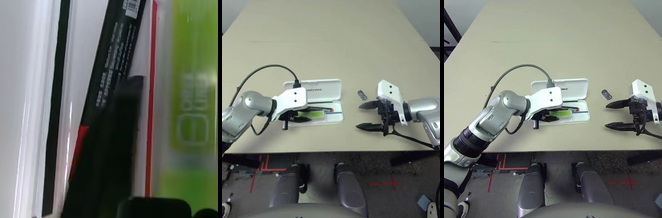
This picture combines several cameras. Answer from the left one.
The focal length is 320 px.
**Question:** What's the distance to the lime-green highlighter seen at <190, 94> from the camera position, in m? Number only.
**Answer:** 0.138

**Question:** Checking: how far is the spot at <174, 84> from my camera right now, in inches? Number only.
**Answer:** 5.5

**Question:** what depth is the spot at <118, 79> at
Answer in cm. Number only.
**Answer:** 15.0

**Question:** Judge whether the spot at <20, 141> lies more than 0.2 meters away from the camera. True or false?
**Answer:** False.

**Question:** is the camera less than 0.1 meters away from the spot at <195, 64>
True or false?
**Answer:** False.

